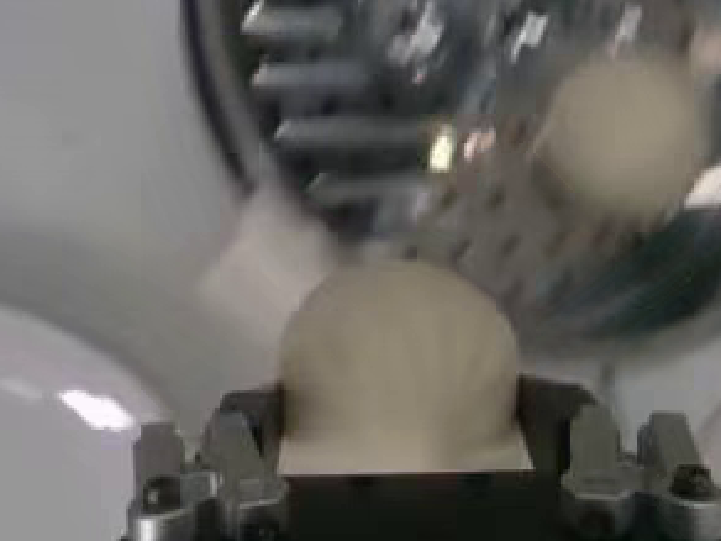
The surface at (667, 319) and the surface at (30, 201) sit about 13.5 inches from each other.
The z-distance from the camera to the surface at (40, 500) is 18.2 inches.
Comparing the surface at (477, 75) with the surface at (707, 403), the object at greater depth is the surface at (707, 403).
From where the picture was taken, the surface at (30, 201) is about 18.2 inches away.
Of the surface at (667, 319) and the surface at (65, 188), the one nearer the lens is the surface at (667, 319).
